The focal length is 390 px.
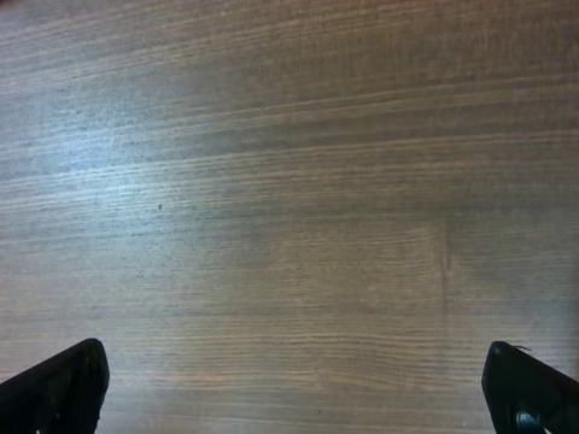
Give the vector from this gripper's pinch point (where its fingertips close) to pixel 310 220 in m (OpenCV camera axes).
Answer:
(0.011, -0.033, 0.134)

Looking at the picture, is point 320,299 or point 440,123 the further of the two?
point 320,299

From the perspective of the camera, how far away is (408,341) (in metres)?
0.229

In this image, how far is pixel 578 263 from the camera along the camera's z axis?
205 mm

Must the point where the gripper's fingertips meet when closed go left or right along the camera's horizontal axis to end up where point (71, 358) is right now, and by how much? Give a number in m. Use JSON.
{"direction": "left", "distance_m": 0.047}

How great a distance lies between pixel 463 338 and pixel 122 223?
220 mm

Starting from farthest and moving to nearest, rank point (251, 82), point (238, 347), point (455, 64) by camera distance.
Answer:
point (238, 347) > point (251, 82) > point (455, 64)

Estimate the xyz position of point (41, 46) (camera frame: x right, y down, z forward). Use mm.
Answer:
(-156, -107, 246)

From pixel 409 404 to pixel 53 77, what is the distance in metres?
0.300

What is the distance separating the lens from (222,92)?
22.8 centimetres

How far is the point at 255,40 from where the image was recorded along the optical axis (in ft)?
0.723

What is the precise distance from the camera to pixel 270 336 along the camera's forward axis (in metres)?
0.245

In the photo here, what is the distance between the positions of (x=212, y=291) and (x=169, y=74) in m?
0.135

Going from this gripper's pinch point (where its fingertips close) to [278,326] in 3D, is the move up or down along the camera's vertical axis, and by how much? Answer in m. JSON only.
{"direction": "down", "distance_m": 0.033}

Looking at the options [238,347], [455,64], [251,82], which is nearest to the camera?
[455,64]

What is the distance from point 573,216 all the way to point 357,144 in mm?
120

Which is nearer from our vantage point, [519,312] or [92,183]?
[519,312]

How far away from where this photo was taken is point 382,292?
0.227m

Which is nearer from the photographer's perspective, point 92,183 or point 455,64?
point 455,64

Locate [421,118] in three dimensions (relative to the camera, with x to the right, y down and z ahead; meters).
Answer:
(0.071, -0.053, 0.210)

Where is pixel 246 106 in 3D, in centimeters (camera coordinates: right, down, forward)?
(-2.5, -6.4, 22.7)

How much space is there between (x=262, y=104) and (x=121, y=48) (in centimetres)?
9.4

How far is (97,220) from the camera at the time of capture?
0.256m

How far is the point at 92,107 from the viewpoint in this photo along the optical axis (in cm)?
24.5

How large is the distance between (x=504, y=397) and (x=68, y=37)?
285 mm

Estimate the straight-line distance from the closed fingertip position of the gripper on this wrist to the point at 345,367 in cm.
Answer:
15.8

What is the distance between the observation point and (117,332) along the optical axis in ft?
0.872
